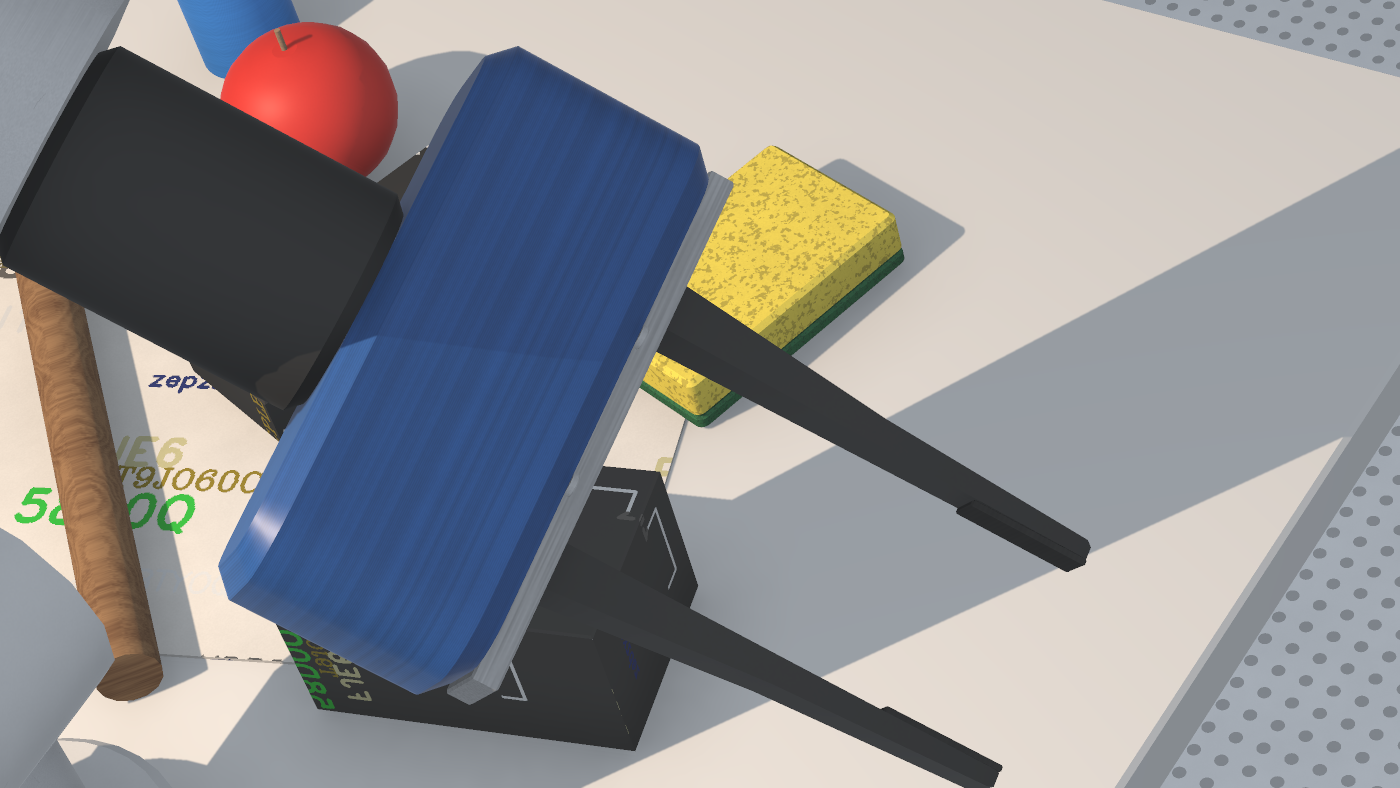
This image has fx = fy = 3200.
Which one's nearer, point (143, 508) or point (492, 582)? point (492, 582)
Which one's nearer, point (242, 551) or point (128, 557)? point (242, 551)
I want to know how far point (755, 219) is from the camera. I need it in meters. 1.24
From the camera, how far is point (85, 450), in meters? 1.23
